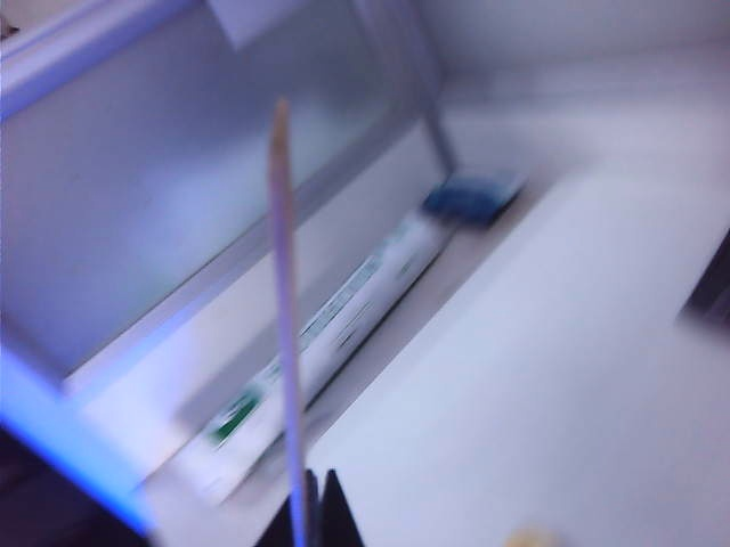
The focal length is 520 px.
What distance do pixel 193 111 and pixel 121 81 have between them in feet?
0.261

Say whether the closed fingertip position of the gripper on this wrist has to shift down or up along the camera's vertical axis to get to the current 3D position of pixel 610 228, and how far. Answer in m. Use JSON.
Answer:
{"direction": "up", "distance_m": 0.081}

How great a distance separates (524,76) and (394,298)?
313 mm

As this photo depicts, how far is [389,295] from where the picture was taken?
0.658 meters

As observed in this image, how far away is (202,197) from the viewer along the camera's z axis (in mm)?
634

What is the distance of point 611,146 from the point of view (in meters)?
0.581

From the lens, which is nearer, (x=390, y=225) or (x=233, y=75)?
(x=233, y=75)

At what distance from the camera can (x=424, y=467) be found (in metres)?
0.416

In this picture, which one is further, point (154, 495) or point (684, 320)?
point (154, 495)

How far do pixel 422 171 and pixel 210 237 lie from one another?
0.342 metres

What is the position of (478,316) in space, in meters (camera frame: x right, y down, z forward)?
(0.107, 0.044, 0.519)

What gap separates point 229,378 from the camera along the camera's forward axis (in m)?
0.677

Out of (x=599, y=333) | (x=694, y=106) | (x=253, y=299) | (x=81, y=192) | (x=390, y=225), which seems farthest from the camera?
(x=390, y=225)

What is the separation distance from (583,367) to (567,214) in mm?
214

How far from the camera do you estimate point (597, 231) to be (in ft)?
1.750

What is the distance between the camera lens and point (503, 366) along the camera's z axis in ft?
1.504

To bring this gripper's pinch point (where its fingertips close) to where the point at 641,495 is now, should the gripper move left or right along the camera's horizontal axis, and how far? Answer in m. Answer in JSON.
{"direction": "right", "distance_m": 0.181}

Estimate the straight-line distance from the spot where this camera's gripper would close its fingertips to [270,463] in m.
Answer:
0.515

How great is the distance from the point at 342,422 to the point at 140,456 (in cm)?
29.4

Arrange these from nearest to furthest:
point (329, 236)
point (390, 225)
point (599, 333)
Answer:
1. point (599, 333)
2. point (329, 236)
3. point (390, 225)

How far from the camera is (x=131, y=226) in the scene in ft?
1.945

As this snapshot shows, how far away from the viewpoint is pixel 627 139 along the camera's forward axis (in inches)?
22.08

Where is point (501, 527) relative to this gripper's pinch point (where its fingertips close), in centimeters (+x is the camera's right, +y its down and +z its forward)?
(9.8, 13.7, 26.1)

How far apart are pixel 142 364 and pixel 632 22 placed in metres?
0.628

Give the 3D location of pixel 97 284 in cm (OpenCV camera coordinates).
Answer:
(-30.7, 1.4, 58.5)

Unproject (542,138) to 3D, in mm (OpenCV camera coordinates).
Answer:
(213, -166, 648)

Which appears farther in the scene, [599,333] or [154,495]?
[154,495]
